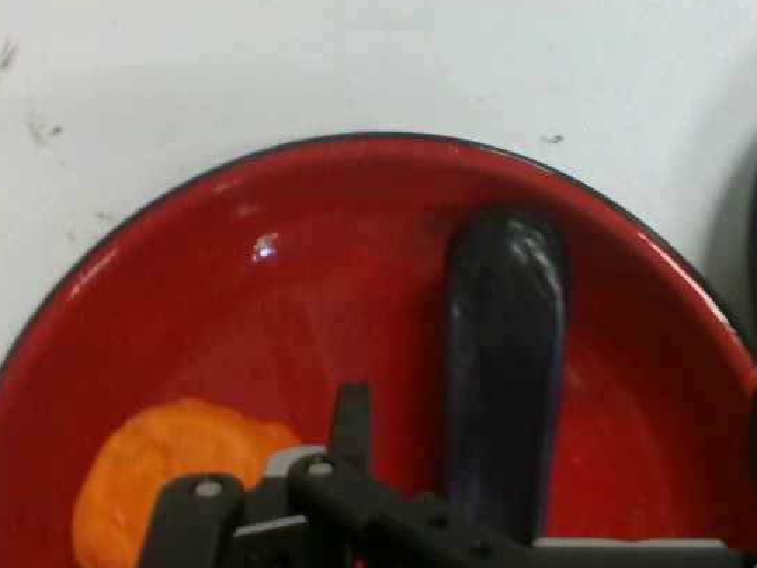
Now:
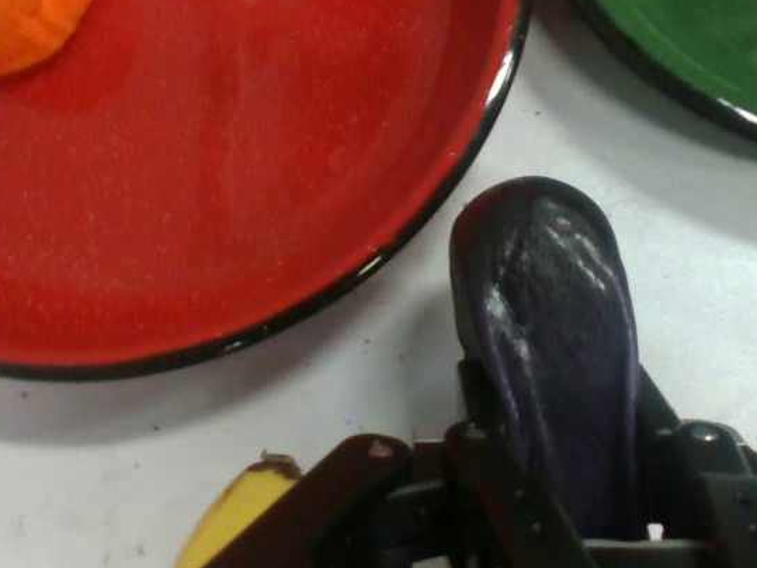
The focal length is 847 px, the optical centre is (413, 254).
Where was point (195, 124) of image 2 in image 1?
out of view
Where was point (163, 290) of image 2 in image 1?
out of view
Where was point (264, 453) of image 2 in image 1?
out of view
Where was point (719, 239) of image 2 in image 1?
out of view
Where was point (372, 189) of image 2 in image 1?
out of view
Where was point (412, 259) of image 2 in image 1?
out of view
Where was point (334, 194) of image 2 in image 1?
out of view
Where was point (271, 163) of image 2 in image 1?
out of view
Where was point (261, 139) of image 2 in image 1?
out of view
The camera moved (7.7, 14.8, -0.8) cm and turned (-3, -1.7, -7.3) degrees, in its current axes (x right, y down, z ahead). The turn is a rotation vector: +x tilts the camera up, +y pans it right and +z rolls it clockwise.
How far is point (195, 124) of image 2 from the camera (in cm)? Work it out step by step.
Match in image 1: out of view, so can't triangulate
Depth by eye ~ 27.2 cm
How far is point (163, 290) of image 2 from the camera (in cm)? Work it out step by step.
Match in image 1: out of view, so can't triangulate
Depth by eye ~ 25.5 cm
